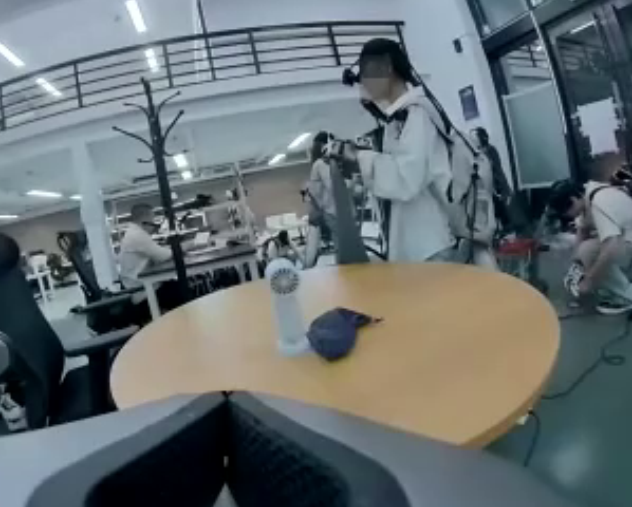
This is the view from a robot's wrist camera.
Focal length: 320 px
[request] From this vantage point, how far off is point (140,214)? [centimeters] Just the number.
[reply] 217.7
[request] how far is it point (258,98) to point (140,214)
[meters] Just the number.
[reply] 2.353
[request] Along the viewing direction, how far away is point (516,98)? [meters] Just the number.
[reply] 3.507
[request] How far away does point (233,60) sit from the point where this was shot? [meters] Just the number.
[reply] 3.785
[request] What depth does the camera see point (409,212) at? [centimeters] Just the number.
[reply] 116.8
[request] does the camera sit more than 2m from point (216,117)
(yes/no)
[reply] yes
